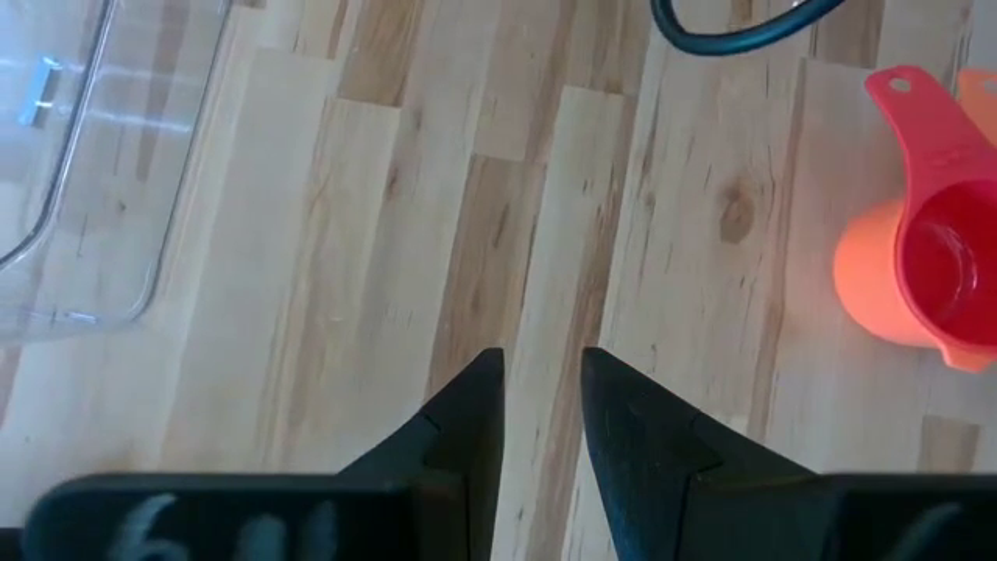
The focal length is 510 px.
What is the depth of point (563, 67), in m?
0.291
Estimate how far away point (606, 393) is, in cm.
8.7
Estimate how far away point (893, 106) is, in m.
0.237
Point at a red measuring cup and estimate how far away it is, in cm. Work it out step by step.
Pixel: (943, 236)
Opposite edges: (915, 67), (915, 345)
Apparent size = 345 - 67 = 278 px
Physical size ~ 13.5 cm
Distance = focal length * physical size / apparent size = 510 * 13.5 / 278 = 24.8 cm
